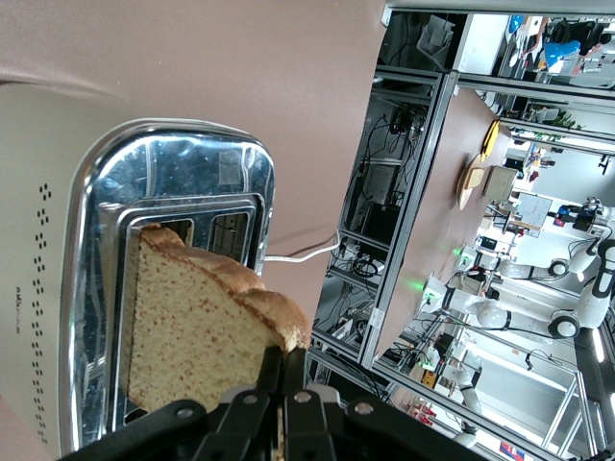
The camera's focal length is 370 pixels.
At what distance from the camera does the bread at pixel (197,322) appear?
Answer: approx. 17.8 centimeters
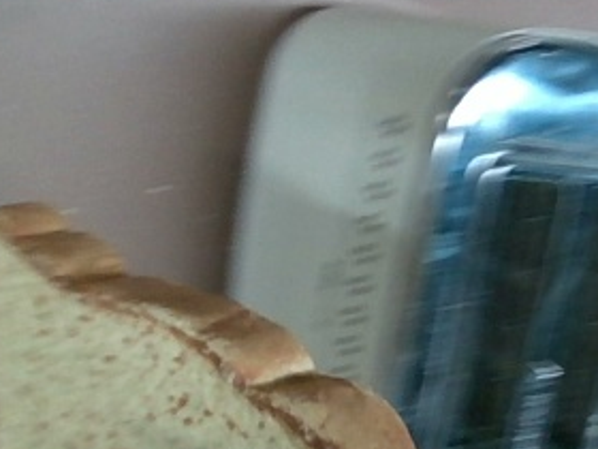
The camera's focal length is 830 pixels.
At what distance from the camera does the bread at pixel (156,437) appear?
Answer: approx. 18.2 centimeters
